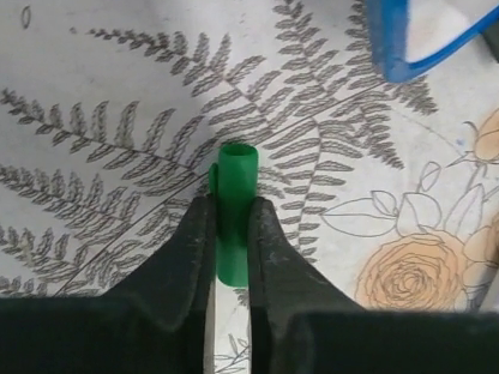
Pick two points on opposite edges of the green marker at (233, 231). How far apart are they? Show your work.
Physical size ≈ 4.1 cm
Edges: (233, 144), (233, 285)
Size in pixels = 285 − 144 = 141 px
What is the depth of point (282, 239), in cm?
10.8
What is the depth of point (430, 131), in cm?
15.4
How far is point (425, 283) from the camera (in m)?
0.176
